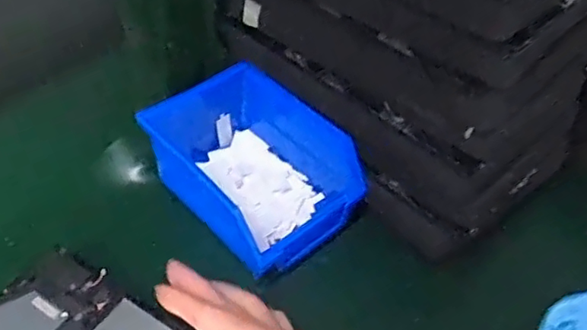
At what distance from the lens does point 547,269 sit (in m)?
0.502

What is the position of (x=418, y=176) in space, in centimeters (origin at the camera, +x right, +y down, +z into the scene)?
(8.3, 0.8, 40.1)

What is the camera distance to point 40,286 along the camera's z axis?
0.381 m

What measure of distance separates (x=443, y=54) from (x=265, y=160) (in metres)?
0.192

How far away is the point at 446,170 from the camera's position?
380 mm

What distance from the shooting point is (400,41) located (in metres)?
0.357

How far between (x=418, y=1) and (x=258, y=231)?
0.661 feet

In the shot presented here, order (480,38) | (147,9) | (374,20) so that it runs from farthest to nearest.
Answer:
1. (147,9)
2. (374,20)
3. (480,38)

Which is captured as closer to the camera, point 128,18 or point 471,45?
point 471,45

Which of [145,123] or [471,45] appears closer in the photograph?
[471,45]

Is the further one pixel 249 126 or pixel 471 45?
pixel 249 126

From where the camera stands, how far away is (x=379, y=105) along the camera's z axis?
396 millimetres

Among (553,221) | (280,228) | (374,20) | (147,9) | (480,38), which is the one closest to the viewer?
(480,38)

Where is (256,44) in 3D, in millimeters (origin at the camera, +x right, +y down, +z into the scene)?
(-28, -92, 459)

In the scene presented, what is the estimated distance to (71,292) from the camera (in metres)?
0.375

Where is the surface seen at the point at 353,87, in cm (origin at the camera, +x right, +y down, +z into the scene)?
(4.1, -5.2, 40.6)

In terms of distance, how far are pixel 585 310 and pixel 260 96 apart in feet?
0.899

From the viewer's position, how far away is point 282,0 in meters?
0.418

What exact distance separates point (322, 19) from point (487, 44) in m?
0.117

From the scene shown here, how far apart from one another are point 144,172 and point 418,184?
218mm

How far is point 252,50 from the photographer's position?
0.466 m

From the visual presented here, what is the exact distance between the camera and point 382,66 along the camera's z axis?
37.8 cm

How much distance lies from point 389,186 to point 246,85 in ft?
0.483
